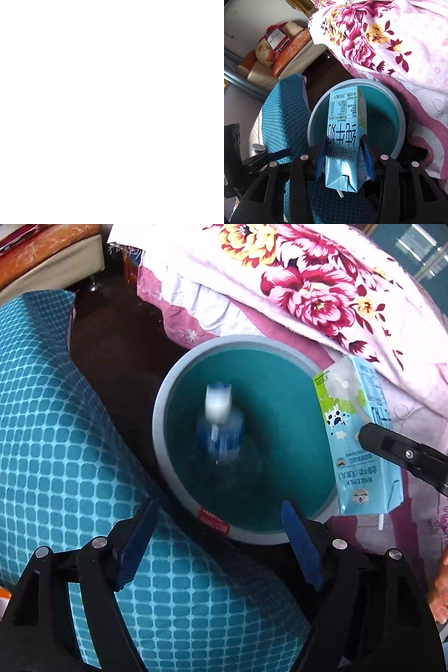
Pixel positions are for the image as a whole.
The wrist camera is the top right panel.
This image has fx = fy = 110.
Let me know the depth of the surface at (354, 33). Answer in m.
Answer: Looking through the camera, the surface at (354, 33) is about 0.166 metres away.
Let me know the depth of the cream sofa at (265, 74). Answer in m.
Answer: Looking through the camera, the cream sofa at (265, 74) is about 0.931 metres away.
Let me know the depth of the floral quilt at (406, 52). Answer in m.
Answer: Looking through the camera, the floral quilt at (406, 52) is about 0.088 metres away.
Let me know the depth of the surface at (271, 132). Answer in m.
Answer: Looking through the camera, the surface at (271, 132) is about 0.316 metres away.
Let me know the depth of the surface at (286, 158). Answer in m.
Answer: Looking through the camera, the surface at (286, 158) is about 0.220 metres away.
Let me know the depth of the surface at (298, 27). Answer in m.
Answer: Looking through the camera, the surface at (298, 27) is about 0.992 metres away.
